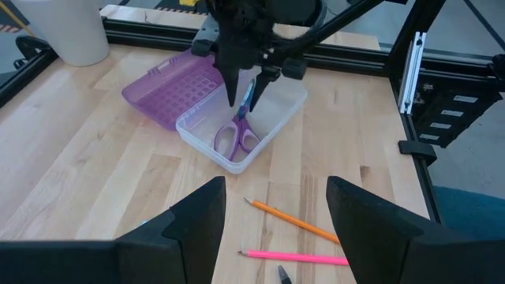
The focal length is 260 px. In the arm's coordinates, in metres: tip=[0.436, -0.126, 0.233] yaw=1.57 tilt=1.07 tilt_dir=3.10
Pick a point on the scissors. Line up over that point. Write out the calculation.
Scissors: pixel (245, 138)
Going straight down, the gripper lands: below the image
Error right in the image ≈ -0.011 m
Error up in the image ≈ 0.228 m
Image right, in the arm's axes = (cos(yaw), sin(yaw)) = (cos(1.57), sin(1.57)) = (0.001, 1.000)
Image up, in the arm's axes = (-sin(yaw), cos(yaw)) = (-1.000, 0.001)
Move = error right × image right + error up × image up = -0.011 × (0.001, 1.000) + 0.228 × (-1.000, 0.001) = (-0.228, -0.011) m
New position = tip + move = (0.436, -0.126) + (-0.228, -0.011) = (0.208, -0.137) m
Length of the move = √((-0.228)² + (-0.011)²) = 0.228 m
Lined up before the move (within 0.02 m)? 0.228 ≥ 0.02, so no
